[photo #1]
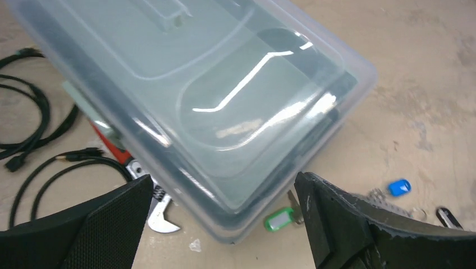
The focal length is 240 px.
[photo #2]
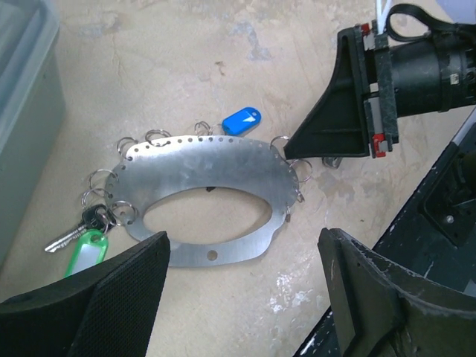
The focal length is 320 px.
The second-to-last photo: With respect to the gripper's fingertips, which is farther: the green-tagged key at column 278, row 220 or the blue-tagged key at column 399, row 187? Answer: the blue-tagged key
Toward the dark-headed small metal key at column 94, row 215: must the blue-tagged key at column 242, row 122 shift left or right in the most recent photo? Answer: left
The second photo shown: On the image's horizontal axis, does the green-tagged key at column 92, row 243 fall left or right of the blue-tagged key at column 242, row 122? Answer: left
